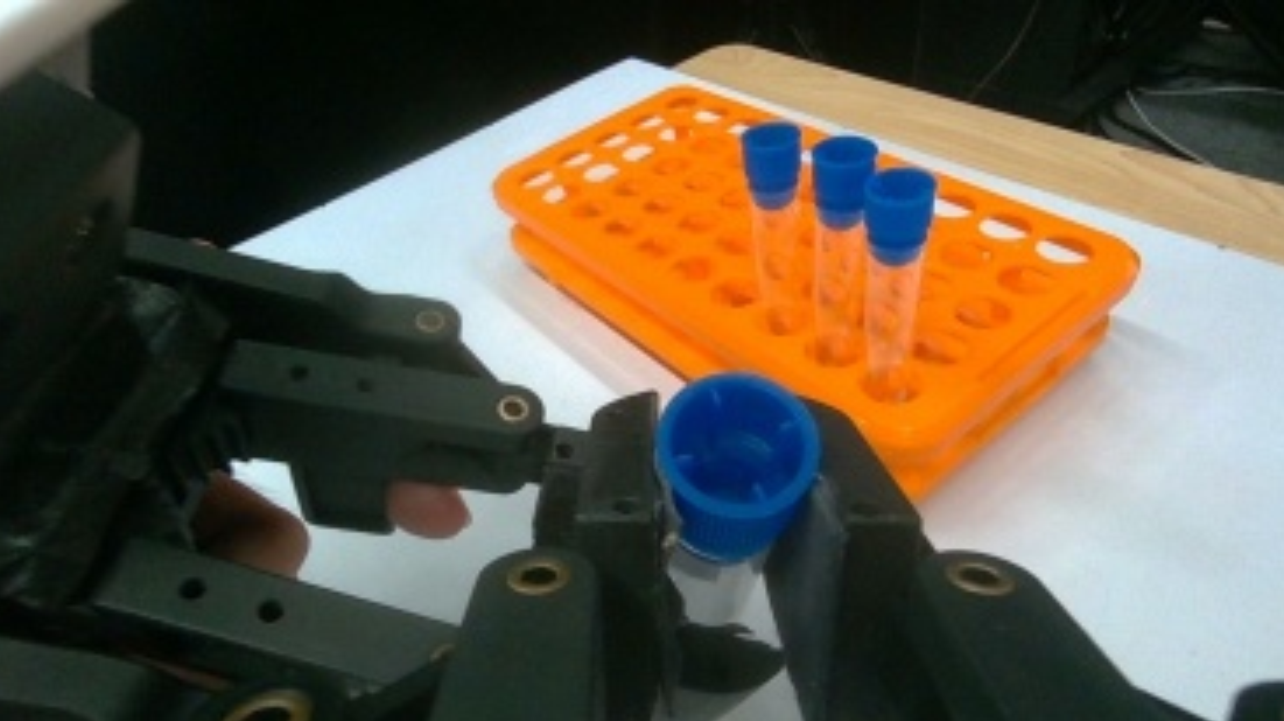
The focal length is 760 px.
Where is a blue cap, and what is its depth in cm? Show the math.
Position in the image: (739, 435)
Edges: (714, 375), (769, 541)
Size in pixels = sqrt((769 - 714)^2 + (541 - 375)^2) = 175 px
Physical size: about 2.0 cm
Depth = focal length * physical size / size in pixels = 760 * 2.0 / 175 = 8.7 cm
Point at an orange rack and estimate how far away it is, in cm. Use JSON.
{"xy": [628, 201], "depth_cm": 32.1}
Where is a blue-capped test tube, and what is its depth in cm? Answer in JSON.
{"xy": [900, 187], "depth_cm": 17.6}
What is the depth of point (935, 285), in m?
0.25
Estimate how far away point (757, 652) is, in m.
0.11
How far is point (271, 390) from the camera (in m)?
0.12
